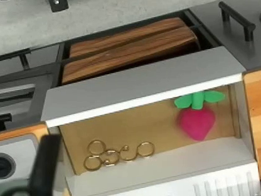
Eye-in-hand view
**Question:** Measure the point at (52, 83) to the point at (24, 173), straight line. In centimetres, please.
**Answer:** approx. 26.1 centimetres

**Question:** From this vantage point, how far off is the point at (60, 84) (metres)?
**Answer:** approx. 0.992 metres

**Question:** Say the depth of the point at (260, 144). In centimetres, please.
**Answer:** approx. 78.1 centimetres

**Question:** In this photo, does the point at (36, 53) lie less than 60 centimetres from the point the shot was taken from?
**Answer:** no

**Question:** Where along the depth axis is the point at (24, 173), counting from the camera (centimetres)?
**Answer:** approx. 77.7 centimetres

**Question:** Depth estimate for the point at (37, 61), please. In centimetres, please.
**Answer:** approx. 119.2 centimetres

